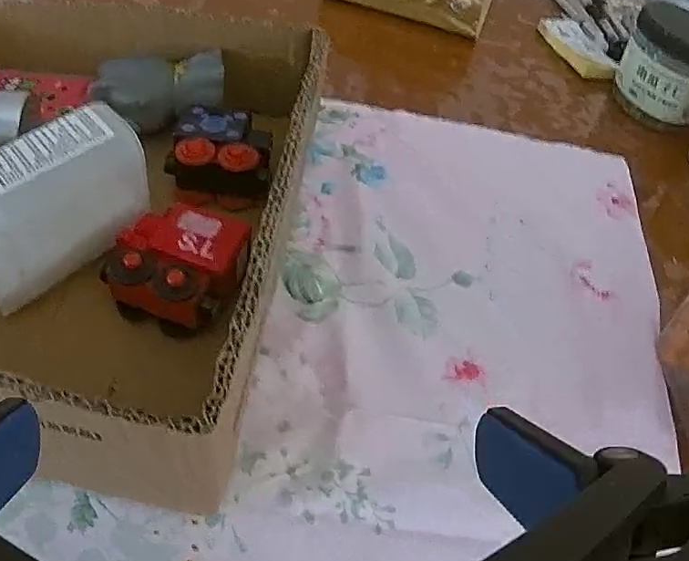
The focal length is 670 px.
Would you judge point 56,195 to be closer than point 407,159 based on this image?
Yes

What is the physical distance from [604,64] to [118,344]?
1.369 feet

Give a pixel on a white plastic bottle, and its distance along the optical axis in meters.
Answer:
[46,202], 0.242 meters

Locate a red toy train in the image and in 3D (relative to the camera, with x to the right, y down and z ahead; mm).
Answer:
(183, 265), at (-64, -6, 266)

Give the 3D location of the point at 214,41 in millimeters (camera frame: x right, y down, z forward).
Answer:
(-70, -132, 356)

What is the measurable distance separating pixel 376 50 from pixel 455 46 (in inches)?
2.58

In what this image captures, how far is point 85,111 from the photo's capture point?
10.39 inches

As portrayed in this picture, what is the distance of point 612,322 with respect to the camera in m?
0.338

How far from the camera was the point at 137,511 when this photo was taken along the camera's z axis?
244 mm

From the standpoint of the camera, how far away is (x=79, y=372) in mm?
263

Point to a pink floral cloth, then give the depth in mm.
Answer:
(466, 211), 374 mm

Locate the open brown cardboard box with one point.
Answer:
(229, 430)

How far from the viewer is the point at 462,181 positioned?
15.34 inches

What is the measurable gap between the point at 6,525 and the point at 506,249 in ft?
0.910

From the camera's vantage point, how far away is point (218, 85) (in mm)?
341

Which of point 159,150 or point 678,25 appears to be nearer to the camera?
point 159,150

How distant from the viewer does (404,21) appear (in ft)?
1.669

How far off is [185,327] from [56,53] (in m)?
0.204

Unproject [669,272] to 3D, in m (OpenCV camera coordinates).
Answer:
(0.194, -0.003, 0.371)

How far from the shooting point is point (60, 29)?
1.160 feet

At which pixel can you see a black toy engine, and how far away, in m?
(220, 161), 0.312 m

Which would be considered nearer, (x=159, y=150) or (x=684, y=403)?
(x=684, y=403)
